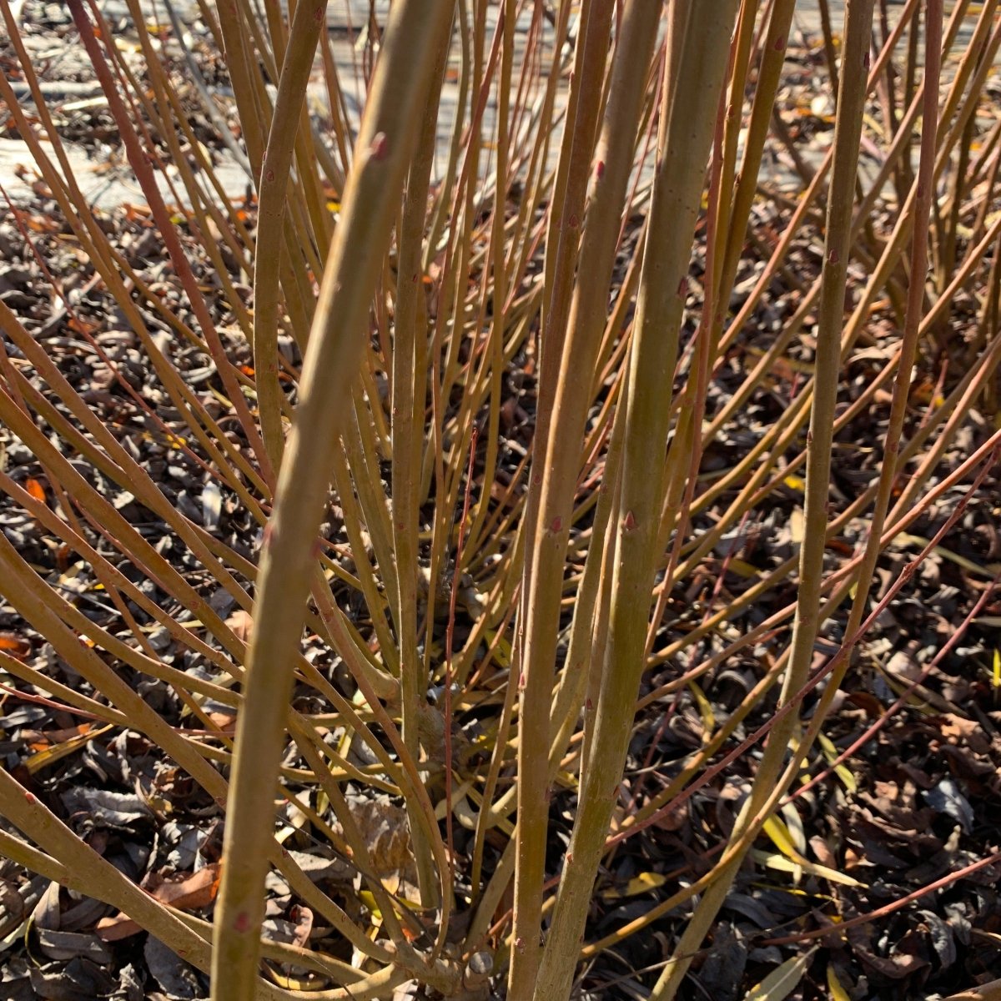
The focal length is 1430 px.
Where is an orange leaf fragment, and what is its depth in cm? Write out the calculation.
Pixel: (170, 895)
Edge pixels: (97, 935), (218, 875)
Apparent size = sqrt((218 - 97)**2 + (935 - 875)**2) = 135 px
True size ~ 6.5 cm
Depth = focal length * true size / apparent size = 1430 * 6.5 / 135 = 68.9 cm
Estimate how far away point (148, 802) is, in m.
0.728
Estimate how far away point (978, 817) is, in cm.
76.8
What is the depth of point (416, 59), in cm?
37.5
